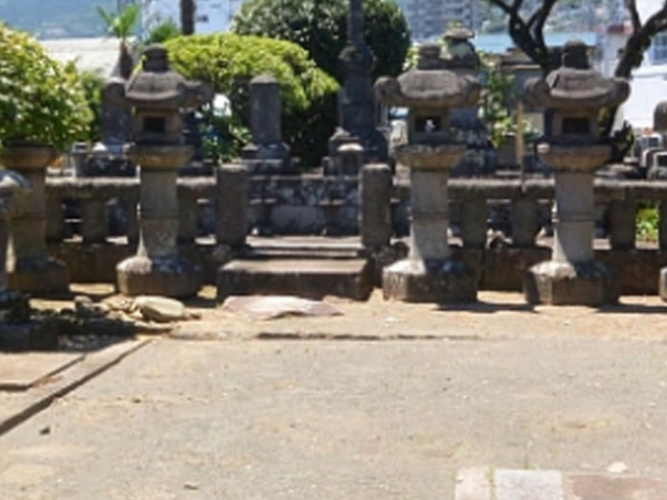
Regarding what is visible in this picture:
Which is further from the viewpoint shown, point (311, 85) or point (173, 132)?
point (311, 85)

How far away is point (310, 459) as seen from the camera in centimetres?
869

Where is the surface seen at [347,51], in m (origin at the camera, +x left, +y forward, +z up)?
(-0.29, 32.98, 4.27)

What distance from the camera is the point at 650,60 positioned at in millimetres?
62765

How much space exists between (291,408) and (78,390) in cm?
162

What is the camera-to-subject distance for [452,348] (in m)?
13.0

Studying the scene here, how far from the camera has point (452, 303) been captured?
53.7ft

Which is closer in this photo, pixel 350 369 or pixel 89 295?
pixel 350 369

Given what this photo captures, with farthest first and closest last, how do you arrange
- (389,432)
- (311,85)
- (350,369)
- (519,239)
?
(311,85) → (519,239) → (350,369) → (389,432)

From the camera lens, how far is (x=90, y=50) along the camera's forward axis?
6258cm

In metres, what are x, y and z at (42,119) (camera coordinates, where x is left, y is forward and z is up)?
(2.64, 13.69, 1.19)

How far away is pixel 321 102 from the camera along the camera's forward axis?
36.6 meters

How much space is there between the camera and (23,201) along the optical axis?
16.0 meters

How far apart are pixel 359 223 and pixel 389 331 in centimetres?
634

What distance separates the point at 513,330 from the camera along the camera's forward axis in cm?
1445

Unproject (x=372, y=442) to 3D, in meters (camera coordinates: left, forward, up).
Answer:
(-0.23, 9.21, -1.14)

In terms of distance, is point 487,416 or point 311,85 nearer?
point 487,416

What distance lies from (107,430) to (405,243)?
8432 millimetres

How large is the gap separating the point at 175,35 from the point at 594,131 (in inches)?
1049

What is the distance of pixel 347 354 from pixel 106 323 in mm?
2564

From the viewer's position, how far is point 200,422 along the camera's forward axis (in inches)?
382

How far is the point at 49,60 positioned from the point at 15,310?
2.58m

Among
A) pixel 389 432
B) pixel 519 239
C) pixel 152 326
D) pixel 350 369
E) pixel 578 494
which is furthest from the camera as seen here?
pixel 519 239
